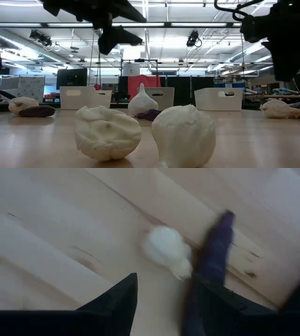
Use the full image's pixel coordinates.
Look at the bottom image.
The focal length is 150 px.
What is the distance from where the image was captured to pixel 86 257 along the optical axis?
17.7 cm

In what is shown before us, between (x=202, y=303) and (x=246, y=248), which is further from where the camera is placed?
(x=246, y=248)

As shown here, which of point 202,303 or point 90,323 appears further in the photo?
point 202,303

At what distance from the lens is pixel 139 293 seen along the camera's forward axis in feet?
0.61

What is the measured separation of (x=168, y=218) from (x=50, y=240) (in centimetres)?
13.7

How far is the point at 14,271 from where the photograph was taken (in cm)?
17.5

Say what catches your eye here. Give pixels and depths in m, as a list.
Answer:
- garlic bulb (166, 252): 0.149 m

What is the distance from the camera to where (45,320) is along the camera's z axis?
3.6 centimetres

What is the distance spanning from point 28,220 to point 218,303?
203mm

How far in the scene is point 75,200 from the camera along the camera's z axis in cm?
16.9

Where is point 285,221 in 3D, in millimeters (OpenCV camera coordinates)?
(162, -38, 183)

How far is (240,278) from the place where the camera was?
0.19 m

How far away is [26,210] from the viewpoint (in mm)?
167

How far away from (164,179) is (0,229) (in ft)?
0.62

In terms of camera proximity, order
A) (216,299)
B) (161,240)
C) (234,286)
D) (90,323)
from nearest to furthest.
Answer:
(90,323) → (216,299) → (161,240) → (234,286)

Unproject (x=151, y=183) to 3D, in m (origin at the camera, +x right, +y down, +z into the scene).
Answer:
(0.000, -0.078, 0.170)

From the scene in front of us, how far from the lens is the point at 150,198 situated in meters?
0.17

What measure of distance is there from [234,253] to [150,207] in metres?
0.12
